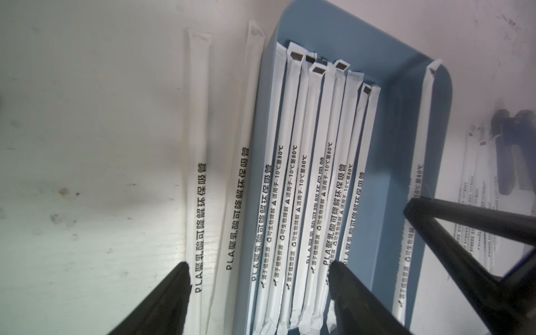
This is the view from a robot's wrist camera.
Along the tool axis, the shallow blue-grey plastic storage box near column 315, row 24 sits beyond the tool tip by 9.5 cm.
To reach the shallow blue-grey plastic storage box, the hand has to go right.
To face the shallow blue-grey plastic storage box head-on, the arm should shift in its camera frame up.
